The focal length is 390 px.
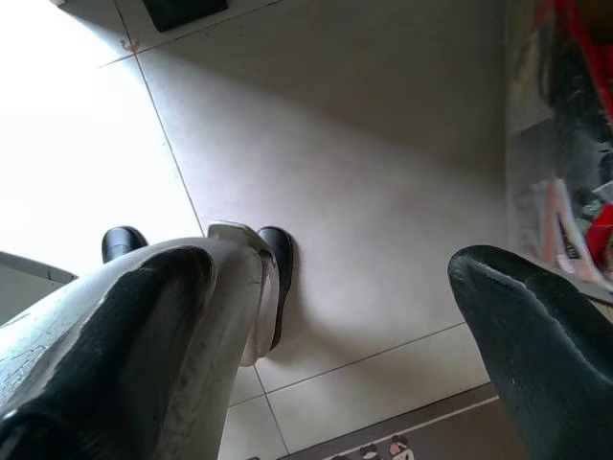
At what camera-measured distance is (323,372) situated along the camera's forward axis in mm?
648

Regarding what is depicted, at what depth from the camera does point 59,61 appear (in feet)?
1.906

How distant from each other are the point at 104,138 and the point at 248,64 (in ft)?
0.827

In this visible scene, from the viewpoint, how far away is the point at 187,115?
1.951 ft

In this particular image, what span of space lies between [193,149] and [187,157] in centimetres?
1.7

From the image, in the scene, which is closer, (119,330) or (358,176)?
(119,330)

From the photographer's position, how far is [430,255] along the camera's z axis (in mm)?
633

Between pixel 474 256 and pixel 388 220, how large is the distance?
1.772ft

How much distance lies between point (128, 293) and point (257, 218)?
1.801 ft

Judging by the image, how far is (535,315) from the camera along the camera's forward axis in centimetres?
6.9

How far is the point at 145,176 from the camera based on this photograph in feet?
1.984

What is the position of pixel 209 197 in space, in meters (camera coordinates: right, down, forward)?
(-0.156, -0.045, 0.611)

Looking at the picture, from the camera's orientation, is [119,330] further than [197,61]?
No

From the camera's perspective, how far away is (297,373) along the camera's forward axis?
64.7 cm

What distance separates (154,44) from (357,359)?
0.599 m

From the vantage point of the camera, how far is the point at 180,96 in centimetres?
59.1

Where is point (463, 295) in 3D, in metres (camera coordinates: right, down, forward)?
(0.040, 0.018, 0.097)

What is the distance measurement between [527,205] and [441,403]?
0.363m

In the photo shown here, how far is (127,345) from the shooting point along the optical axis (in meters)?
0.061

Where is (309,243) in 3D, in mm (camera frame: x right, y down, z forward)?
(4, 29, 623)
